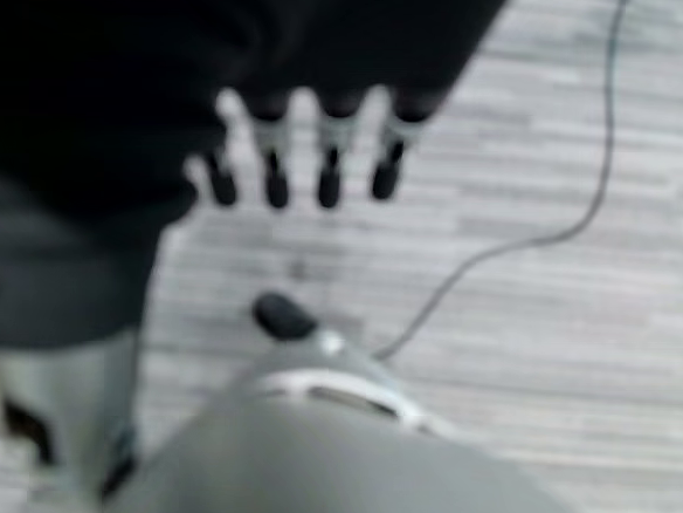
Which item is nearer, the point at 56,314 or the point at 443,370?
the point at 56,314

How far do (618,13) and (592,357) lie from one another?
70.1cm

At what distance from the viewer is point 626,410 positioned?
1.918ft

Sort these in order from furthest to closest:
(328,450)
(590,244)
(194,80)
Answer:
(590,244) > (328,450) > (194,80)

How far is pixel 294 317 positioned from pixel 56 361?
419mm

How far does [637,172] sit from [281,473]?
81.3 cm

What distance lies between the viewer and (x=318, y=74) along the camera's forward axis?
9.3 centimetres

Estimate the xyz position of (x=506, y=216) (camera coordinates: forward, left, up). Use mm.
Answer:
(656, -278, 68)

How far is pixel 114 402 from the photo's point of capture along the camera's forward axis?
15.3 centimetres

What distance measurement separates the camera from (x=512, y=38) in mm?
762

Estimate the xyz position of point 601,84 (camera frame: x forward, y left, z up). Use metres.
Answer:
(0.746, -0.487, 0.322)

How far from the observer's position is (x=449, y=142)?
68.9 centimetres

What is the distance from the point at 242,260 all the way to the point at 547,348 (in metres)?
0.502

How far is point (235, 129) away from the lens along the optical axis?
0.671 metres

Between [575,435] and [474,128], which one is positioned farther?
[474,128]

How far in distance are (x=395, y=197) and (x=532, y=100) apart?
327mm

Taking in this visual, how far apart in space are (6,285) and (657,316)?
80.4 centimetres

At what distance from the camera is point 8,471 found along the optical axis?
48.4cm

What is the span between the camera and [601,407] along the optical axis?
583 mm

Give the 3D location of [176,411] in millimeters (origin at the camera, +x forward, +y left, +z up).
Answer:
(530, 248, -232)

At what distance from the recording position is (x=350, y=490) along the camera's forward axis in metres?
0.130

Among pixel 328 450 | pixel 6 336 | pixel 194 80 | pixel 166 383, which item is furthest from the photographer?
pixel 166 383
